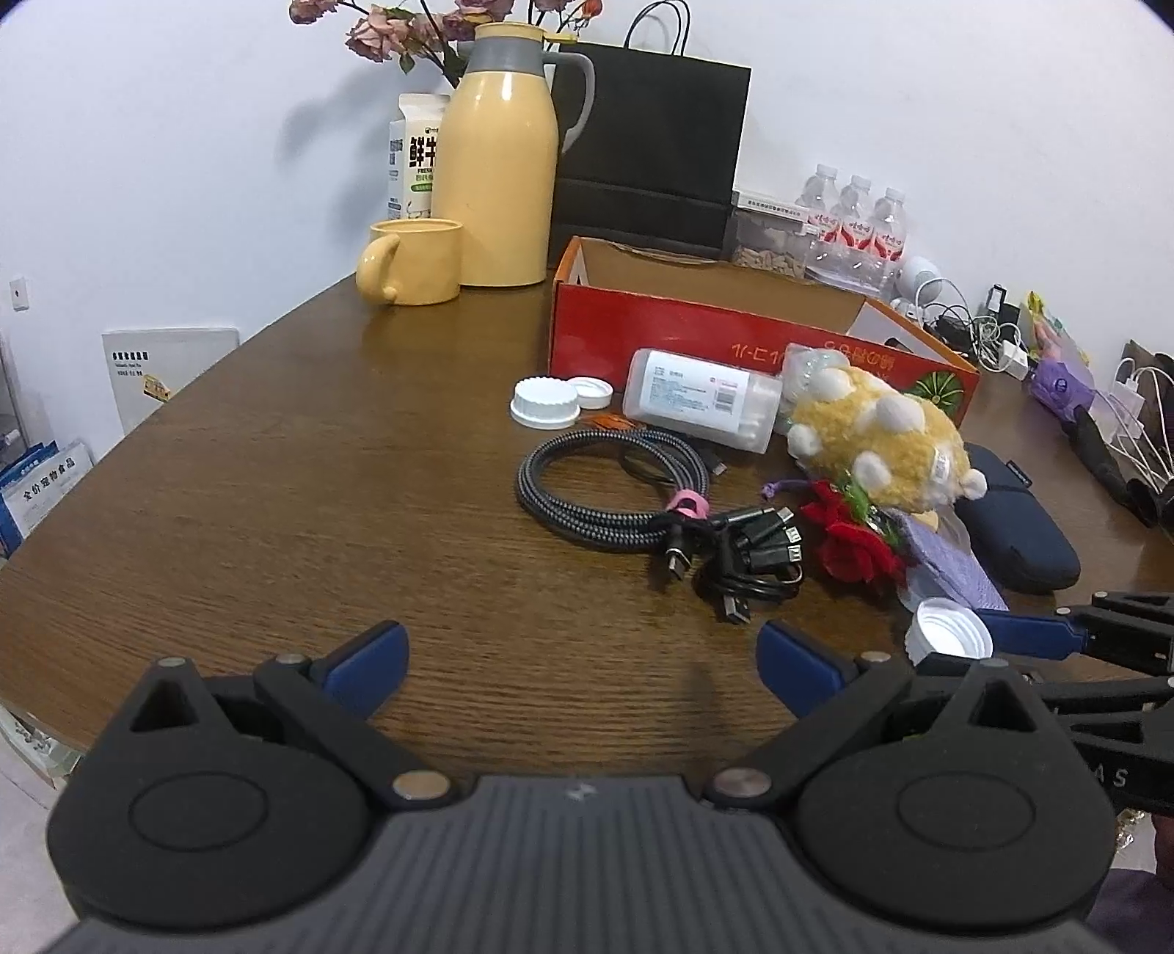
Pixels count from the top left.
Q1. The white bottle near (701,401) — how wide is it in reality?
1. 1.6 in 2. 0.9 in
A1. 1

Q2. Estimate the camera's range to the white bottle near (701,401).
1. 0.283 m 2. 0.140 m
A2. 1

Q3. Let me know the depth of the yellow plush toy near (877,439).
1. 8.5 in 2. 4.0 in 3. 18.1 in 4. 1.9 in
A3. 1

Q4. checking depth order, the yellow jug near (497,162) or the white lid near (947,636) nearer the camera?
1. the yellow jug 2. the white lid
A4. 2

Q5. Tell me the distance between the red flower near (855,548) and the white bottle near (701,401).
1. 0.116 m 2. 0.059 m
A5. 1

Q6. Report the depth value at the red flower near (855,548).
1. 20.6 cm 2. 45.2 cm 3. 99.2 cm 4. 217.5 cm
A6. 1

